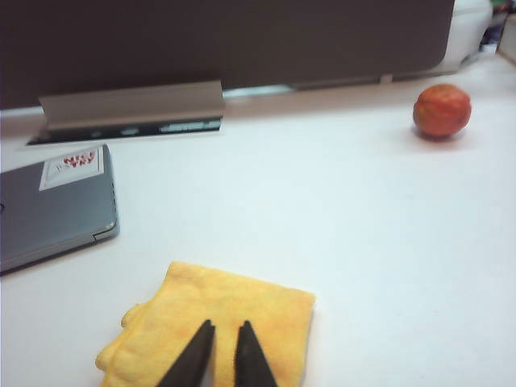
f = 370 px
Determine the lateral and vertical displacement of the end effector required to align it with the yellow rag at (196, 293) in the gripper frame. 5.8 centimeters left, 18.4 centimeters down
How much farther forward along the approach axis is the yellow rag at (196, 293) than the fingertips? 18.5 centimeters
